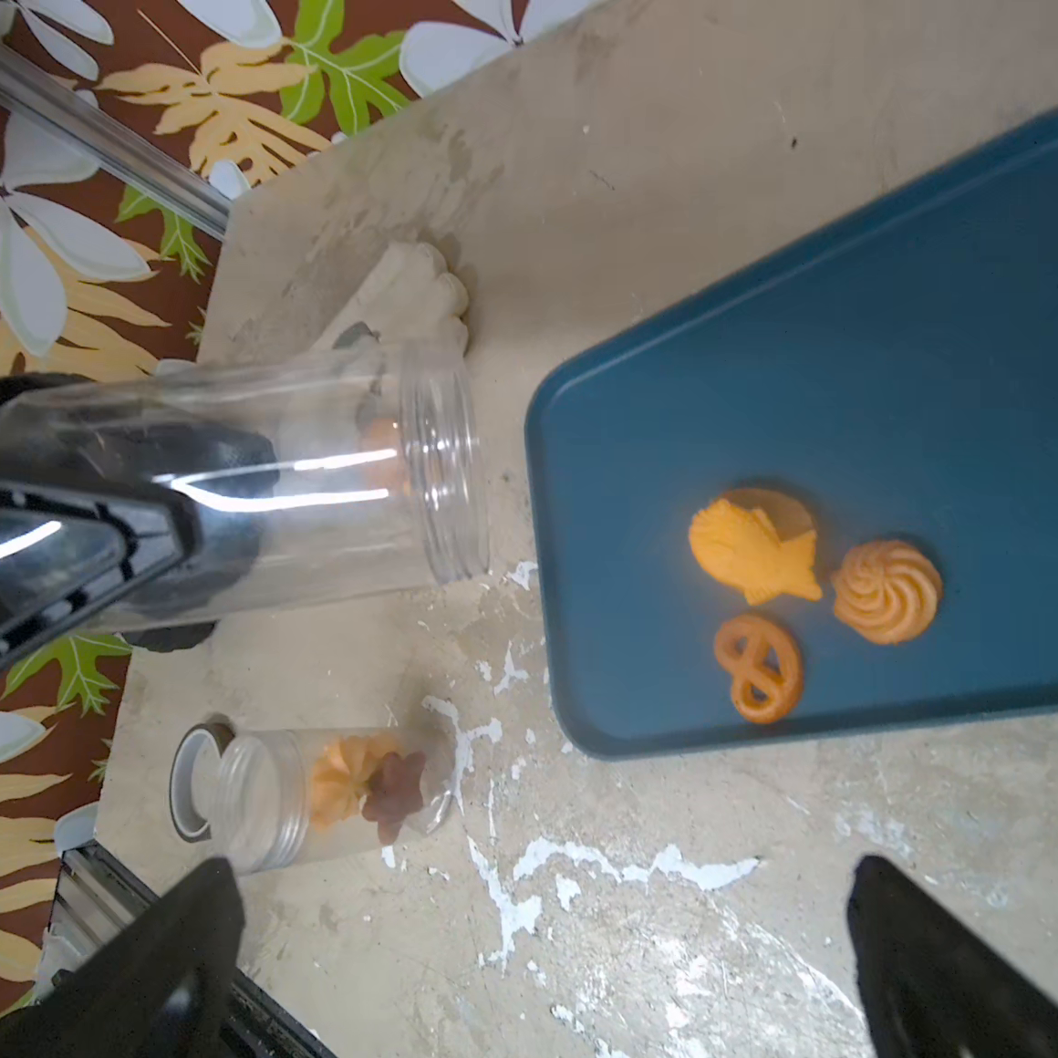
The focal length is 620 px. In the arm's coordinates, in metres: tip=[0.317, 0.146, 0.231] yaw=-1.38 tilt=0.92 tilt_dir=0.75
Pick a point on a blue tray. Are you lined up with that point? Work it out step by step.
Blue tray: pixel (1008, 370)
Spot straight below the gripper: (832, 794)
Gap right in the image ≈ 0.088 m
Gap up in the image ≈ 0.159 m
Image right, in the arm's axes = (cos(yaw), sin(yaw)) = (cos(-1.38), sin(-1.38)) = (0.190, -0.982)
Image up, in the arm's axes = (-sin(yaw), cos(yaw)) = (0.982, 0.190)
Move = gap right · image right + gap up · image up = 0.088 · (0.190, -0.982) + 0.159 · (0.982, 0.190) = (0.173, -0.056) m
New position = tip + move = (0.317, 0.146) + (0.173, -0.056) = (0.490, 0.090) m
Distance to move = √(0.173² + (-0.056)²) = 0.182 m
Lined up (within 0.02 m)? 0.182 ≥ 0.02, so no
